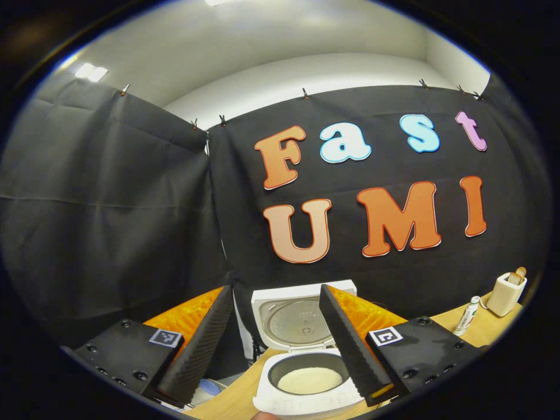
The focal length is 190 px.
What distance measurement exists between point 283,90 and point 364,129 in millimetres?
760

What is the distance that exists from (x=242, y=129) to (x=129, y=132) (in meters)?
0.674

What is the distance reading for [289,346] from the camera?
1.242 ft

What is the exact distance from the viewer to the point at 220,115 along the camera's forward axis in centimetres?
115.0

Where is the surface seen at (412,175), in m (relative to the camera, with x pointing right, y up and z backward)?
(0.548, 0.162, -0.619)

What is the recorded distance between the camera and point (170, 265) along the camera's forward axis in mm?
620

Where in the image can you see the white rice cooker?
[273,402]

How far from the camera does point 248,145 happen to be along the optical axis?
996mm

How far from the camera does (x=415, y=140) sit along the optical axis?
61.2cm

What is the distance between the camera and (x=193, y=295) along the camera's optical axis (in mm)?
683

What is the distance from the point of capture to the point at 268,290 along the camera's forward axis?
0.372m

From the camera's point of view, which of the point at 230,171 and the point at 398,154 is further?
the point at 230,171

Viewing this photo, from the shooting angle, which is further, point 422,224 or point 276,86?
point 276,86

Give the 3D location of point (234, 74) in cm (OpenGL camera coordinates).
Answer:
(-43.3, 155.8, -136.8)

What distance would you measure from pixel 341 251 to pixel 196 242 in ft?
2.140

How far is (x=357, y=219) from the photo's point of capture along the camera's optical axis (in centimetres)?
71.5

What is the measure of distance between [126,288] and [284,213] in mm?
745

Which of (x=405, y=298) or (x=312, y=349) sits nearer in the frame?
(x=312, y=349)
